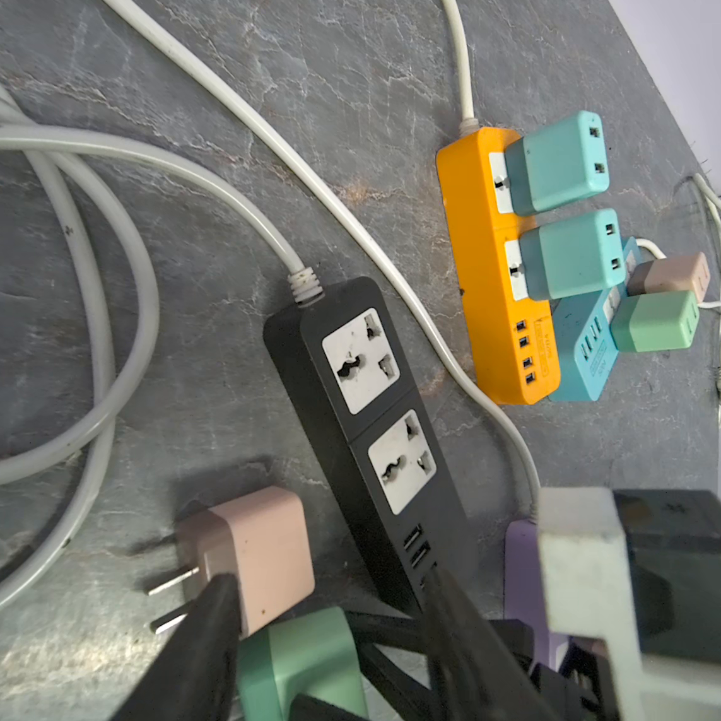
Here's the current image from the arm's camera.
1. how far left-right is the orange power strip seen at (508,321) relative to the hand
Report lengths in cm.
right: 11.4 cm
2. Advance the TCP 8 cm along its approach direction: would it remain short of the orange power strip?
yep
